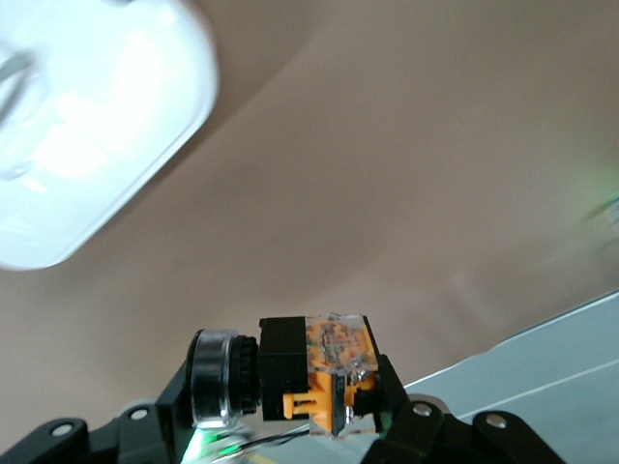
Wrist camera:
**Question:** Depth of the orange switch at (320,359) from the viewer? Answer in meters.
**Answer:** About 0.13 m

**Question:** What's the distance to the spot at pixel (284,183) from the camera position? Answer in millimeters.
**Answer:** About 509 mm

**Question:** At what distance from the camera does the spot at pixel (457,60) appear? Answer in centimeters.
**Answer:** About 42 cm

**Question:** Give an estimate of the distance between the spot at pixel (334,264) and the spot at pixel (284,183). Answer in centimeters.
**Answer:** About 16 cm

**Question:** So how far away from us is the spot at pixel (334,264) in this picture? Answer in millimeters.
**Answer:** About 594 mm

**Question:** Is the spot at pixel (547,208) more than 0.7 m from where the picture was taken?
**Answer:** No

